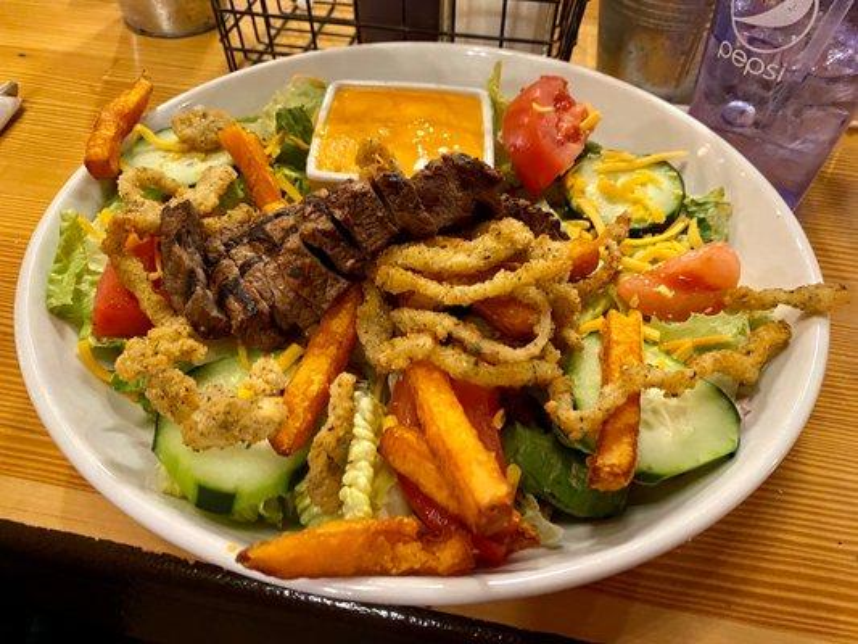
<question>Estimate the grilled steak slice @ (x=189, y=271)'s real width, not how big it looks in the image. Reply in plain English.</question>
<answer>0.015 metres, roughly.</answer>
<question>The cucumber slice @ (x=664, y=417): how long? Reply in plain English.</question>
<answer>Looks like 0.062 metres.</answer>
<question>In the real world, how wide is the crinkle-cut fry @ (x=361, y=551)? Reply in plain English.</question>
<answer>I'd put it at 0.016 metres.</answer>
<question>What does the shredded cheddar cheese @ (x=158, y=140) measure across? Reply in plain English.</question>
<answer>Close to 0.005 metres.</answer>
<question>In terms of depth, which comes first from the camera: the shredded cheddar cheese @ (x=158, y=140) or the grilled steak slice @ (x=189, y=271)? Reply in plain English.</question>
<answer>The grilled steak slice is nearer the lens.</answer>
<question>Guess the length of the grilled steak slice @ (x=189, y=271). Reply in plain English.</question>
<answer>Roughly 0.047 metres.</answer>
